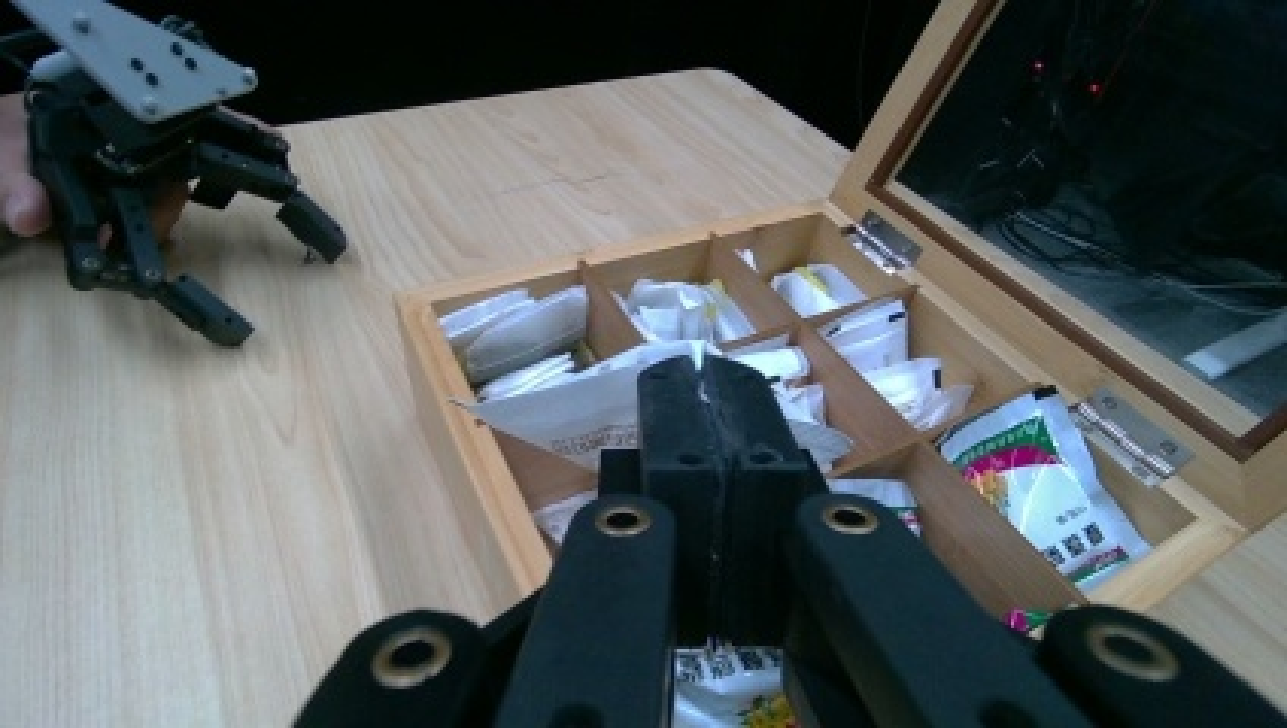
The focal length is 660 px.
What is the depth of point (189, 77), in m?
0.299
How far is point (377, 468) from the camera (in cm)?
29.5
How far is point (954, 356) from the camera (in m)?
0.296
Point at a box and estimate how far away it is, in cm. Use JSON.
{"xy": [1185, 450], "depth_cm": 23.8}
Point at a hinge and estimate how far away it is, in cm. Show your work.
Location: (1145, 450)
Edges: (1113, 456), (1142, 417)
Span in pixels = √((1142 - 1113)² + (456 - 417)²) = 49 px
Real span ≈ 1.9 cm
Distance from the camera = focal length × real span / span in pixels = 660 × 1.9 / 49 = 25.6 cm
